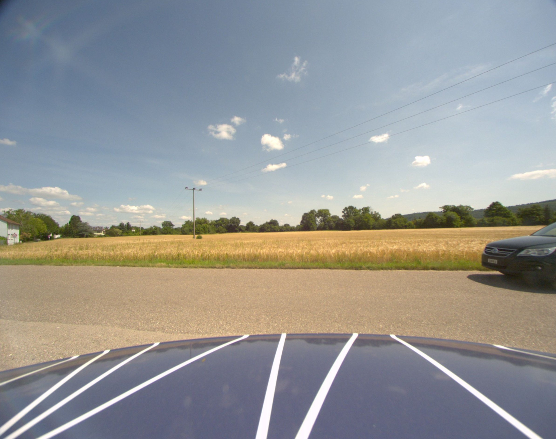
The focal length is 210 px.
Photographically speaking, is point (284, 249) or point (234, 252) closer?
point (234, 252)

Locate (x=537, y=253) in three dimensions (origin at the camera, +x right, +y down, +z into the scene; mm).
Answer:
(6011, 792, 4672)

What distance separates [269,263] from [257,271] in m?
1.50

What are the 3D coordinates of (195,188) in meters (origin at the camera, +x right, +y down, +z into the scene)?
(-19.96, -7.50, 52.93)

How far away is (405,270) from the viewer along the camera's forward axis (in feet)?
22.1

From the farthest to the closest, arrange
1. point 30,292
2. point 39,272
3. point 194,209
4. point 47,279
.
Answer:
1. point 194,209
2. point 39,272
3. point 47,279
4. point 30,292

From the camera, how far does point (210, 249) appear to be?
1276 centimetres

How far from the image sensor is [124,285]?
6.46 metres

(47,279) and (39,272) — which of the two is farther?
(39,272)

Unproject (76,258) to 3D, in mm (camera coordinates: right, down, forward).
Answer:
(-11801, 2336, 12771)

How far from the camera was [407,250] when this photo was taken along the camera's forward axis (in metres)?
9.28

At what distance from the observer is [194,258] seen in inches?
417

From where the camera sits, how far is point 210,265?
9.00 meters

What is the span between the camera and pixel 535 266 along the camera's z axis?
4.53 meters

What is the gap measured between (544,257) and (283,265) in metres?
6.80

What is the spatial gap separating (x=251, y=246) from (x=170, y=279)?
23.0ft

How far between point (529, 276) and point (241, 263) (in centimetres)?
901

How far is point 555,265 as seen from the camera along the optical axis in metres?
4.29

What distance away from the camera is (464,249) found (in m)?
8.94

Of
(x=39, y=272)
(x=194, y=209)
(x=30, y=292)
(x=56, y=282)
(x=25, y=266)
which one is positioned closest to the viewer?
(x=30, y=292)

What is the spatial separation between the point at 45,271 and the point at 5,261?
287 inches

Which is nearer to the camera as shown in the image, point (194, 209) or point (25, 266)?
point (25, 266)

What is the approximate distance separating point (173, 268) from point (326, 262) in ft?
22.0
